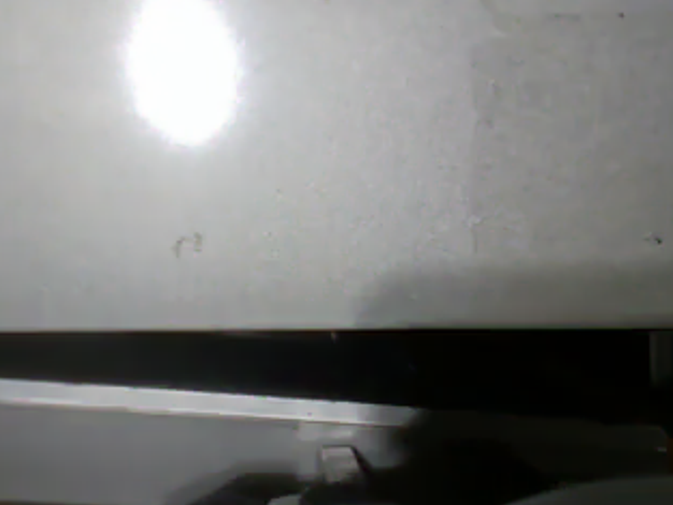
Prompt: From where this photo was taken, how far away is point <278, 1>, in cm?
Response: 21.0 cm.

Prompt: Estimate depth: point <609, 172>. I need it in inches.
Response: 8.4 in.

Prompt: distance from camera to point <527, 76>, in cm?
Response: 21.2 cm.

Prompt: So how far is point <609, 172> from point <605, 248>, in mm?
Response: 16 mm.

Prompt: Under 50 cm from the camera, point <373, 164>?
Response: Yes.

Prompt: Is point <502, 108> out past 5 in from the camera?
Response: Yes.

